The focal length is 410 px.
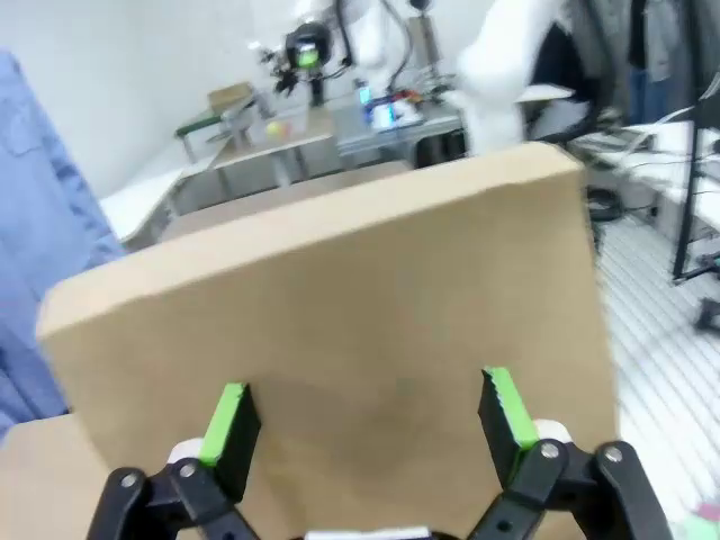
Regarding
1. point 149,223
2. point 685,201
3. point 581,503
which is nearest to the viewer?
point 581,503

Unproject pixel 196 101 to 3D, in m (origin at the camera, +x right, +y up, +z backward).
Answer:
(-1.320, 1.409, -2.916)

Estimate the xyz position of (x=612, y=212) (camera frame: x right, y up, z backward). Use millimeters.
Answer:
(577, 146, -800)

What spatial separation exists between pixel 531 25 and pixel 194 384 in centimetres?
76.3

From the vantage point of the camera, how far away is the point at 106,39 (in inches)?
87.73

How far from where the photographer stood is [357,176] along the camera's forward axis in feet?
2.894

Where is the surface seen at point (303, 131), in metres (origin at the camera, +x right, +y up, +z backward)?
(-0.251, 0.645, -1.729)

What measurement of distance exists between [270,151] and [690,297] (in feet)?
4.983

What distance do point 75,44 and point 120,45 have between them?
565mm

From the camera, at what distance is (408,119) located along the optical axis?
1774 mm

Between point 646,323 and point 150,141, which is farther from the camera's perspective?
point 150,141

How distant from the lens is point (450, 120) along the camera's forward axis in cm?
172.3

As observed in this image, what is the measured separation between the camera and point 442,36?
2801 mm

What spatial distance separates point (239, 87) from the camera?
200.8 centimetres

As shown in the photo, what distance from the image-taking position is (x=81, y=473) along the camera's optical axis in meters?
0.249

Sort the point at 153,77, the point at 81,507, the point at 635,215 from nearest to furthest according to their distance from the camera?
the point at 81,507 → the point at 635,215 → the point at 153,77

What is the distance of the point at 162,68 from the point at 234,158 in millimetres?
1960

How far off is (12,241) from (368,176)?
69.3 centimetres

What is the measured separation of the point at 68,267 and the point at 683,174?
121.1 cm

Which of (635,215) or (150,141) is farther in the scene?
(150,141)

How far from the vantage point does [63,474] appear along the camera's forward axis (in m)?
0.249

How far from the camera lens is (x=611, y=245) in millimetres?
723
